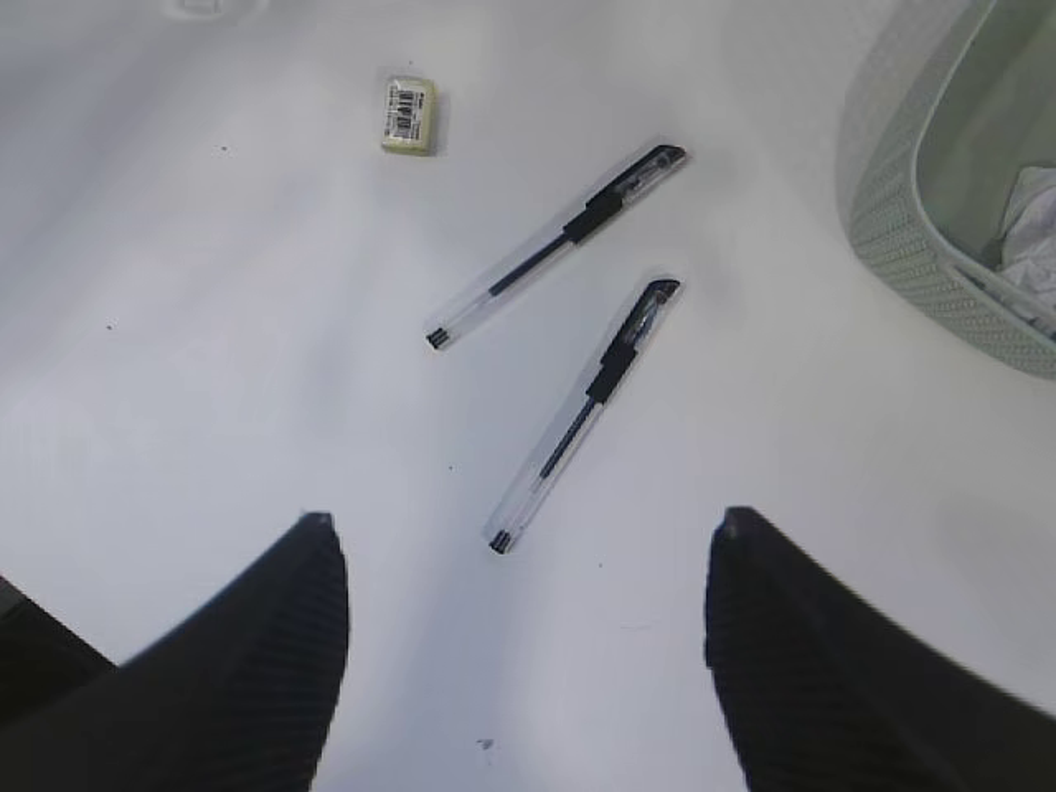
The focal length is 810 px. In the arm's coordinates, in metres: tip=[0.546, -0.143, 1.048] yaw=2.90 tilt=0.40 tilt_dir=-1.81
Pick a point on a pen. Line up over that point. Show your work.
Pen: at (533, 485)
Where the gripper would land: (512, 406)
Gap right in the picture: about 0.010 m
Gap up in the picture: about -0.037 m
Picture right, in the arm's axes = (cos(yaw), sin(yaw)) = (cos(2.90), sin(2.90)) = (-0.971, 0.239)
Picture up, in the arm's axes = (-sin(yaw), cos(yaw)) = (-0.239, -0.971)
Move = gap right * picture right + gap up * picture up = 0.010 * (-0.971, 0.239) + (-0.037) * (-0.239, -0.971) = (-0.001, 0.038) m
New position = tip + move = (0.546, -0.143) + (-0.001, 0.038) = (0.545, -0.105) m
Distance to move = sqrt((-0.001)^2 + 0.038^2) = 0.038 m
Lined up to begin with (within 0.02 m)? 0.038 >= 0.02, so no
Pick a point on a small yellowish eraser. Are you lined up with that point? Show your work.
Small yellowish eraser: at (408, 94)
Where the gripper would land: (512, 406)
Gap right in the picture: about -0.048 m
Gap up in the picture: about 0.146 m
Picture right, in the arm's axes = (cos(yaw), sin(yaw)) = (cos(2.90), sin(2.90)) = (-0.971, 0.239)
Picture up, in the arm's axes = (-sin(yaw), cos(yaw)) = (-0.239, -0.971)
Move = gap right * picture right + gap up * picture up = -0.048 * (-0.971, 0.239) + 0.146 * (-0.239, -0.971) = (0.012, -0.153) m
New position = tip + move = (0.546, -0.143) + (0.012, -0.153) = (0.558, -0.296) m
Distance to move = sqrt(0.012^2 + (-0.153)^2) = 0.153 m
Lined up (within 0.02 m)? 0.153 >= 0.02, so no
